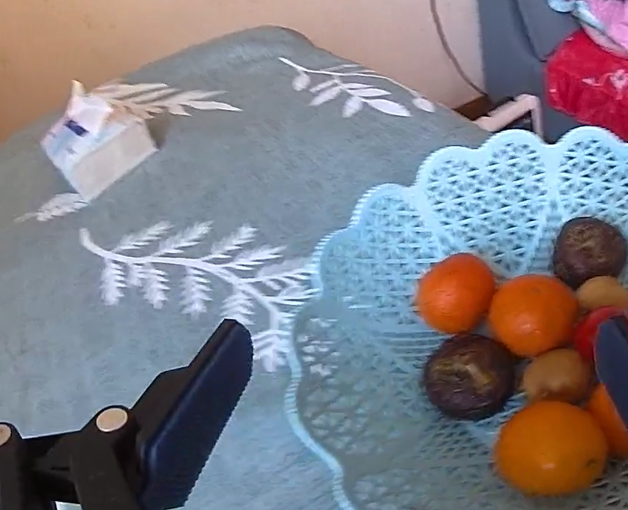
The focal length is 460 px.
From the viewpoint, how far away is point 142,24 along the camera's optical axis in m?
1.030

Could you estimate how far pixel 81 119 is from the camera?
42.3 centimetres

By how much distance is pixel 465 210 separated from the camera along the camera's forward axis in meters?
0.235

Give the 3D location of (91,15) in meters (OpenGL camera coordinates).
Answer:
(-0.602, 0.561, -0.960)

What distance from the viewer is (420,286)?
207 mm

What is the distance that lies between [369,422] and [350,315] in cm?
5.2

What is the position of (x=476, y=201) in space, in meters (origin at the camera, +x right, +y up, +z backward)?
(0.086, 0.028, -0.234)

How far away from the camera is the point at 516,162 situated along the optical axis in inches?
8.87

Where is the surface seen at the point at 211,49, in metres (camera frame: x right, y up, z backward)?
(-0.148, 0.266, -0.567)

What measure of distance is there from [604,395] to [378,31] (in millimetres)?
1387

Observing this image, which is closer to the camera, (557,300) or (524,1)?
(557,300)

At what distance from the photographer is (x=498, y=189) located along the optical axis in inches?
9.09

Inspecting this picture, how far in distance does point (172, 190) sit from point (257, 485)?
26.1 centimetres

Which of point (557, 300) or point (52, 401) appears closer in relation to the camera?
point (557, 300)

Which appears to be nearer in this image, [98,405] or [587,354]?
[587,354]

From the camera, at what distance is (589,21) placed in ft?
3.429

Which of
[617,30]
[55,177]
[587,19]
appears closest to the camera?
[55,177]

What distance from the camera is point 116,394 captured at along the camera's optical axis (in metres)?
0.250

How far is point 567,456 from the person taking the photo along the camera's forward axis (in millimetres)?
128

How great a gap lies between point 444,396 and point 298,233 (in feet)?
0.517

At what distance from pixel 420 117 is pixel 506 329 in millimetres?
219

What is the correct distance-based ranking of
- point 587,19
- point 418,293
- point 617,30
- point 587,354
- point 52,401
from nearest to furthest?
point 587,354 → point 418,293 → point 52,401 → point 617,30 → point 587,19

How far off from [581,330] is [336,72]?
38.7cm
